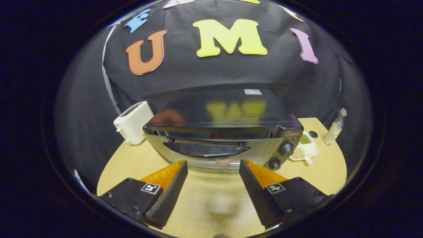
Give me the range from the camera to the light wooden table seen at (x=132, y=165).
Estimated at 29 cm.
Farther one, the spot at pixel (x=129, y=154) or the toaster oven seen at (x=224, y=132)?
The spot at pixel (x=129, y=154) sits farther back.
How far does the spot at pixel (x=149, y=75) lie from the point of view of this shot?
Around 47 cm.
